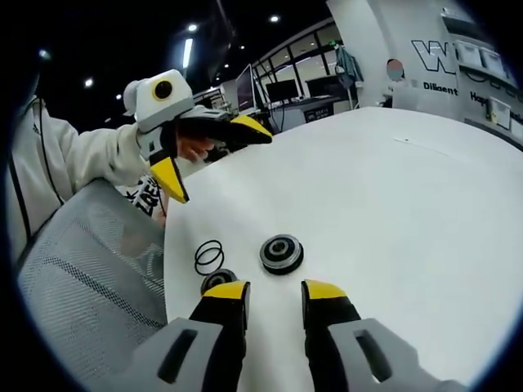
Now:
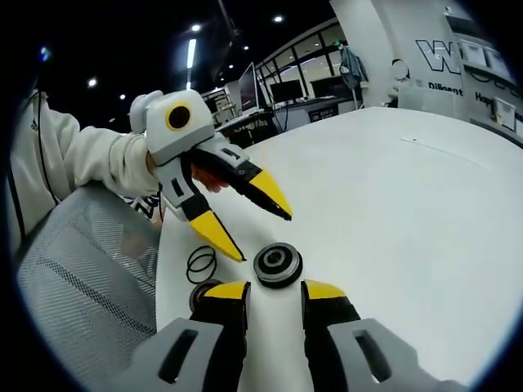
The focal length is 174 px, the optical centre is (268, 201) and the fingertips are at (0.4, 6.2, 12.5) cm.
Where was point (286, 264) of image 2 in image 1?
[289, 253]
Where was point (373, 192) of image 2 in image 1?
[367, 189]
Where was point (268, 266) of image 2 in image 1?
[273, 254]
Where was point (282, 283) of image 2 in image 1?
[286, 270]
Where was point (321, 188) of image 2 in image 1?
[318, 185]
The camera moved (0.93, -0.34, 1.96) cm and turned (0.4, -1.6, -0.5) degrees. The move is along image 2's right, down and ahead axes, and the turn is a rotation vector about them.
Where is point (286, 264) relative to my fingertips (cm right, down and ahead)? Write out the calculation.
Same point in image 1: (289, 253)
Lens distortion: too large to triangulate
Depth by eye ≈ 13.9 cm
Right of the camera ≈ 1.5 cm
Down from the camera ≈ 5.3 cm
From the fingertips = (right, down, depth) - fingertips = (1.5, 5.3, 13.9) - (0.4, 6.2, 12.5) = (1.1, -0.9, 1.4) cm
If I closed now, would that point be between the fingertips? maybe
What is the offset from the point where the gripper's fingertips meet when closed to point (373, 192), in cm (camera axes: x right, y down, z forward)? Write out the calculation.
Same point in image 1: (367, 189)
Lens distortion: too large to triangulate
Depth by eye ≈ 20.5 cm
Right of the camera ≈ 14.3 cm
Down from the camera ≈ -1.2 cm
From the fingertips = (right, down, depth) - fingertips = (14.3, -1.2, 20.5) - (0.4, 6.2, 12.5) = (13.9, -7.4, 8.0) cm
If I closed now, would that point be between the fingertips? no
